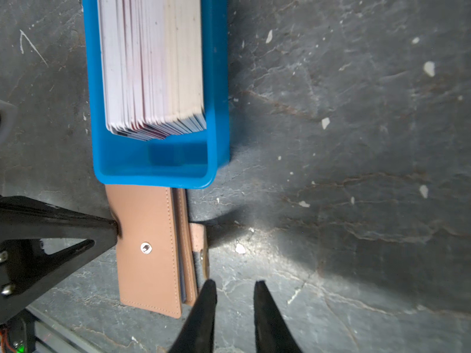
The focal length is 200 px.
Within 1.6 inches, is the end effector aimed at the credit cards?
no
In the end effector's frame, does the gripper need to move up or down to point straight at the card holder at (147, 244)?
down
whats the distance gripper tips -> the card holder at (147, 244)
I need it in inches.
3.8 inches
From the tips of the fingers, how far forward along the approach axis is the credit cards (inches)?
2.0 inches
